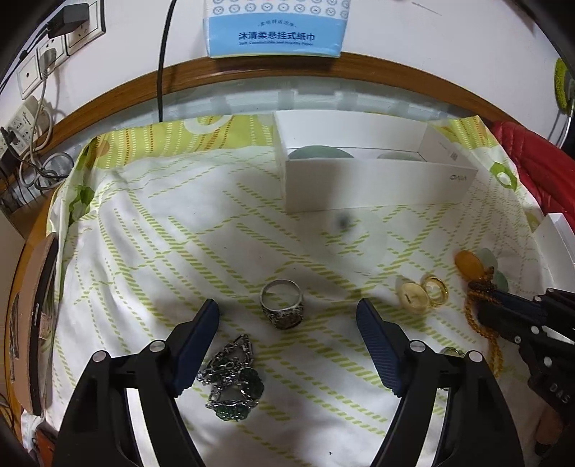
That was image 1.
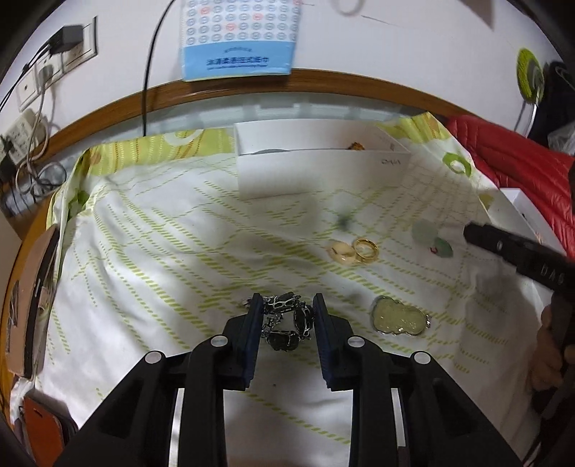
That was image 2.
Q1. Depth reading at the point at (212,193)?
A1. 20.9 centimeters

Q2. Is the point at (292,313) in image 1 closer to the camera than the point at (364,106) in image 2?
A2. Yes

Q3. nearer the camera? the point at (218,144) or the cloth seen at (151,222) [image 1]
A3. The cloth seen at (151,222)

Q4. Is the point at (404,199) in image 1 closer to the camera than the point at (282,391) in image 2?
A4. No

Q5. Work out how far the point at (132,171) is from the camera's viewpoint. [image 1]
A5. 19.0 centimeters

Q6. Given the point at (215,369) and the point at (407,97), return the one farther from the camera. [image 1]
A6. The point at (407,97)

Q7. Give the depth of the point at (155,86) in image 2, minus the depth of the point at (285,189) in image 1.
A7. 8.4 centimeters

